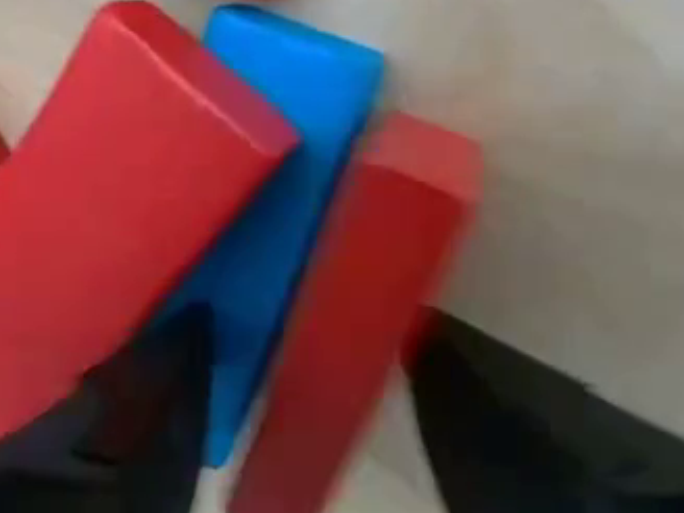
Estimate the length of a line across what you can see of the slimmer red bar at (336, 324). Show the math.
True size ≈ 1.5 cm
Endpoints: (296, 308), (404, 353)
Size in the image = √((404 - 296)² + (353 - 308)²) = 117 px
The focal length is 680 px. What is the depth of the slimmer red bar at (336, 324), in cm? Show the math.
Depth = focal length × true size / size in the image = 680 × 1.5 / 117 = 8.7 cm
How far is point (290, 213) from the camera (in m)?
0.098
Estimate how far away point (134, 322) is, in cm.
9.8
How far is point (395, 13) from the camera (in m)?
0.097
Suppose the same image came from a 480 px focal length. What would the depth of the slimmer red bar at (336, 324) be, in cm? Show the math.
Depth = focal length × true size / size in the image = 480 × 1.5 / 117 = 6.2 cm
